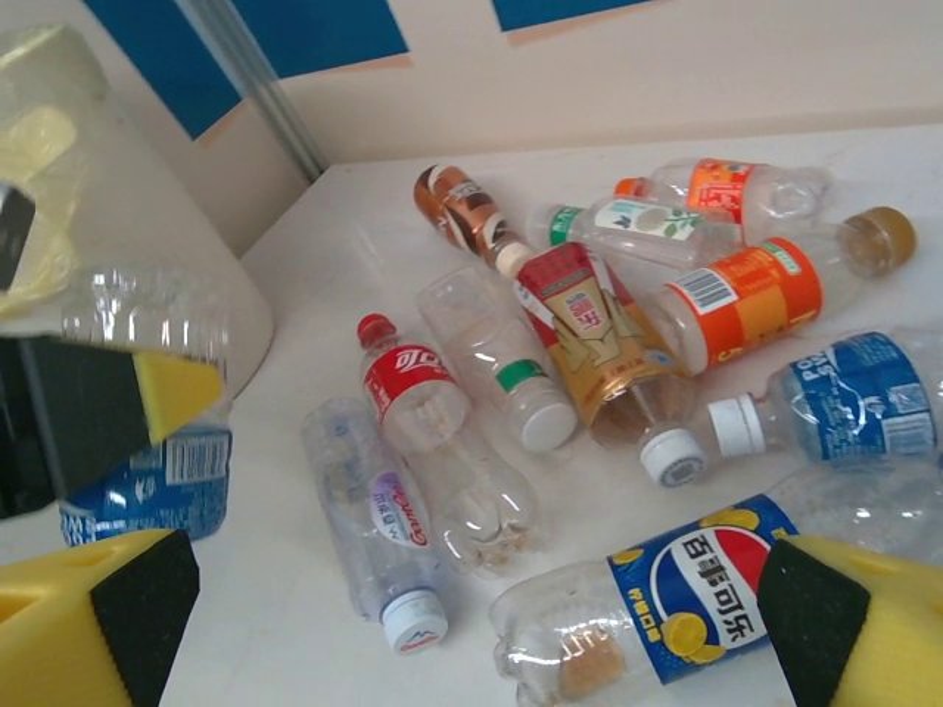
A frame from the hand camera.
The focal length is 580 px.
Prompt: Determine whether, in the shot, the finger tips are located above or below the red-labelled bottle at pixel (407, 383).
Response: In the shot, the finger tips are below the red-labelled bottle at pixel (407, 383).

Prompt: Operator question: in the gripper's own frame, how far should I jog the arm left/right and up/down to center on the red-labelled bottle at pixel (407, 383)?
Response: Move the gripper 44 mm to the left and 117 mm down.

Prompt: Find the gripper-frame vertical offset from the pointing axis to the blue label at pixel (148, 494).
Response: The TCP, moving up or down in the tool frame to center on the blue label at pixel (148, 494), needs to go 83 mm down.

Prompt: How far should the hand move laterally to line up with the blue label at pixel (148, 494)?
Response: 132 mm to the left, more or less.

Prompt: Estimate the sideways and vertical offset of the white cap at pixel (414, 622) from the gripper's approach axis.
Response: To center the white cap at pixel (414, 622) on the tool axis, the gripper moves 30 mm to the left and 182 mm down.

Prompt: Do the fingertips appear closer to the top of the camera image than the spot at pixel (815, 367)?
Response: No.

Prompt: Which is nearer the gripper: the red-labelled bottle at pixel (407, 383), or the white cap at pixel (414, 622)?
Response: The white cap is nearest.

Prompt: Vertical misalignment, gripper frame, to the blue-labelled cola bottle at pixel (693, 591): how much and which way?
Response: Shift 121 mm down to line up.

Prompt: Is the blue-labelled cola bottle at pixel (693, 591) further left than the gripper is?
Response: No.

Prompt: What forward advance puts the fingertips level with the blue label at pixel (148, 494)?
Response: Close to 112 mm.

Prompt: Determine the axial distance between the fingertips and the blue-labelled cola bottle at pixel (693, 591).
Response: 99 mm or so.

